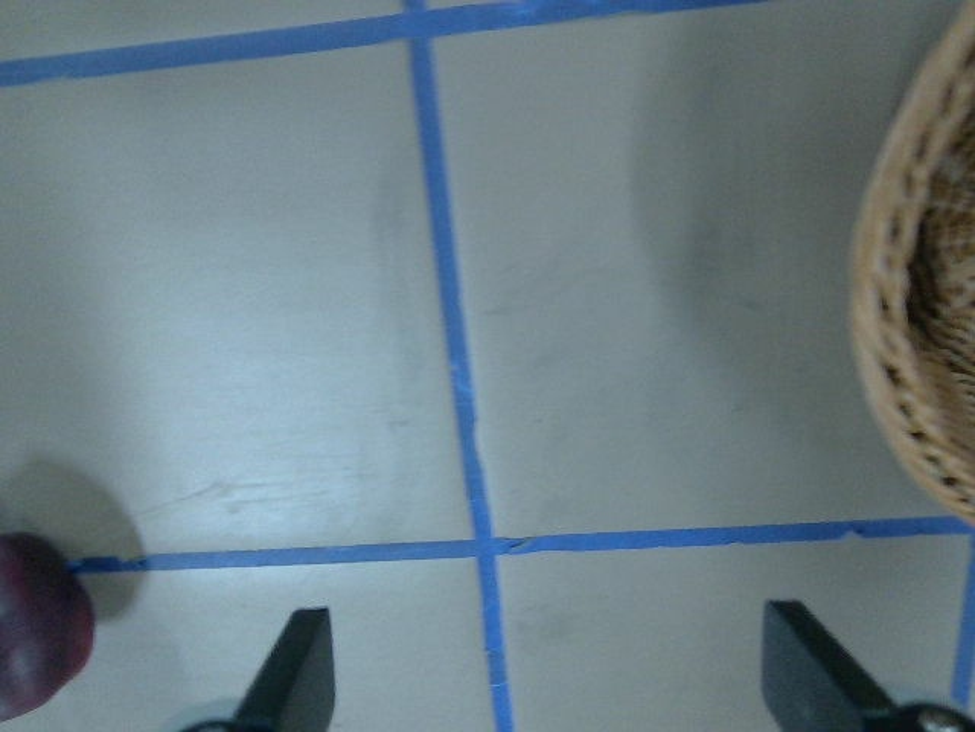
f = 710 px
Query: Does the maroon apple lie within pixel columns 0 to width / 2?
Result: yes
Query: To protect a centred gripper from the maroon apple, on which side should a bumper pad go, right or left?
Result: left
